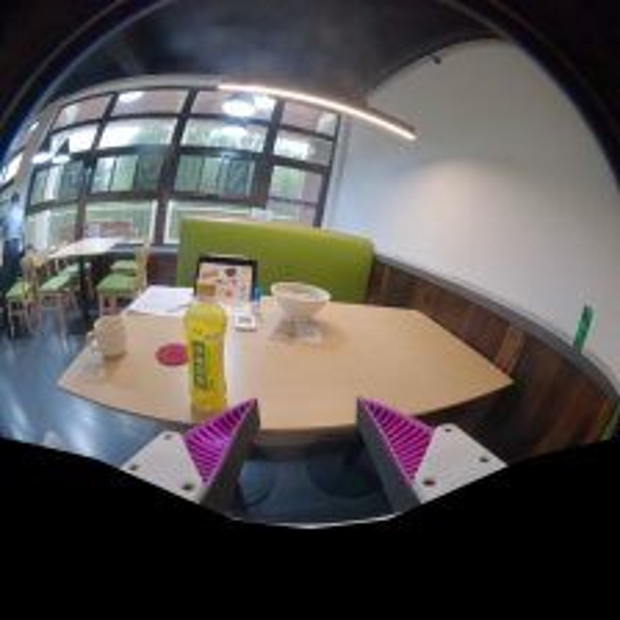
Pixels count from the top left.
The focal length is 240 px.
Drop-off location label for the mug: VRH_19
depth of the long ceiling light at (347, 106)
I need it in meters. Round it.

1.0 m

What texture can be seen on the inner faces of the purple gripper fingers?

They have a row of ridges or slats running across them.

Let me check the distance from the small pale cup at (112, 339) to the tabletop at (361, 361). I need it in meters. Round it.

0.6 m

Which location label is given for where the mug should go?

The mug should go to the location labelled VRH_19.

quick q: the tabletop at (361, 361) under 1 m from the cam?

yep

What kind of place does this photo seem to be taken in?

A café or dining area

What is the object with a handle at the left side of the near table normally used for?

Drinking hot drinks

